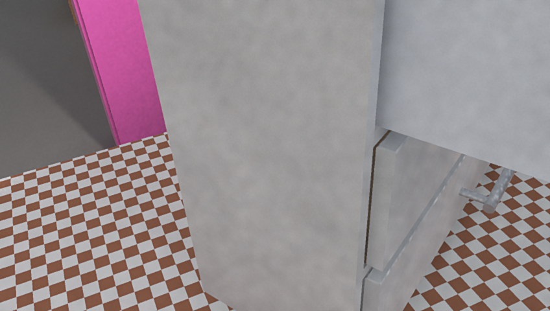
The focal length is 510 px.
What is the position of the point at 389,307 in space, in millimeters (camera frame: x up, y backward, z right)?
(-119, -404, 90)

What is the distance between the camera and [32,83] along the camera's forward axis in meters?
2.125

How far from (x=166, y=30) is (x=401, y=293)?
27.8 cm

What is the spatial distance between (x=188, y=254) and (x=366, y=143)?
1.040ft

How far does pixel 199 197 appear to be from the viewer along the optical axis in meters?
0.406

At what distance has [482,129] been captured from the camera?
0.246 metres

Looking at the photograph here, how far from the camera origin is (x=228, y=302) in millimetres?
479

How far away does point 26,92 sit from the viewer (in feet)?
6.786

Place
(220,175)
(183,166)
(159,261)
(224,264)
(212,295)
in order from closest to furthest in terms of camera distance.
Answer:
(220,175) → (183,166) → (224,264) → (212,295) → (159,261)

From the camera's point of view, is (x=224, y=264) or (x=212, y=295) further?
(x=212, y=295)

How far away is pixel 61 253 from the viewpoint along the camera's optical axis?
1.794ft

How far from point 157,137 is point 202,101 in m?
0.385

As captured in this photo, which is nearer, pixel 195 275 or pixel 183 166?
pixel 183 166

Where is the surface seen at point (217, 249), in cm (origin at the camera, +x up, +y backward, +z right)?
(-7.9, -43.5, -4.8)

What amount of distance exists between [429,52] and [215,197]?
207mm

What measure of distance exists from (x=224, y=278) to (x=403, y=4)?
0.995ft

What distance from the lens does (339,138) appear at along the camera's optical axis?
0.920 feet

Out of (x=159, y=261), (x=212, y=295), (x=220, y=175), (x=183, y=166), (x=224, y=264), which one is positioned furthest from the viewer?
(x=159, y=261)

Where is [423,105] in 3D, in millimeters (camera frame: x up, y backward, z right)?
(25, -259, 74)

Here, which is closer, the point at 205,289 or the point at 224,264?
the point at 224,264

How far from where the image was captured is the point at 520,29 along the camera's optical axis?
8.32 inches

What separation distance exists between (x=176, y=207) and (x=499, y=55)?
438mm

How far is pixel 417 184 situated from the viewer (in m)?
0.347
